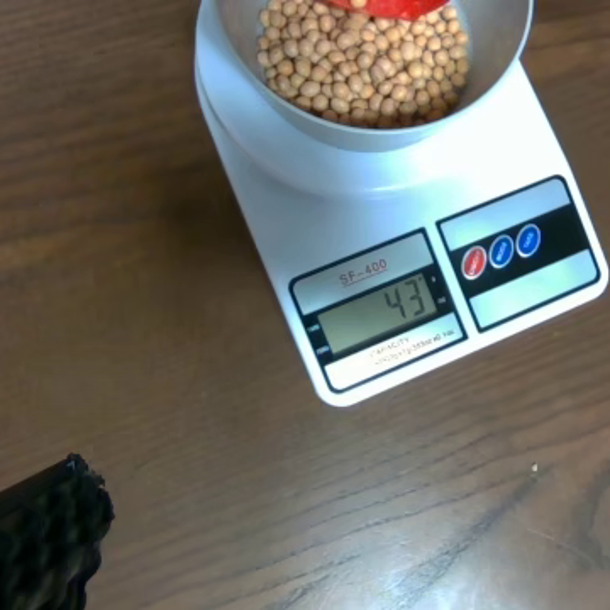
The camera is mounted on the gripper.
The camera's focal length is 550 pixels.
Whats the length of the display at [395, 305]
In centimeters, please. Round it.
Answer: 5 centimeters.
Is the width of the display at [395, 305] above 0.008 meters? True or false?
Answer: True.
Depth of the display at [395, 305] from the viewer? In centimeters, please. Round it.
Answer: 25 centimeters.
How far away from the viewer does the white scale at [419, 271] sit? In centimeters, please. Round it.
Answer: 25 centimeters.
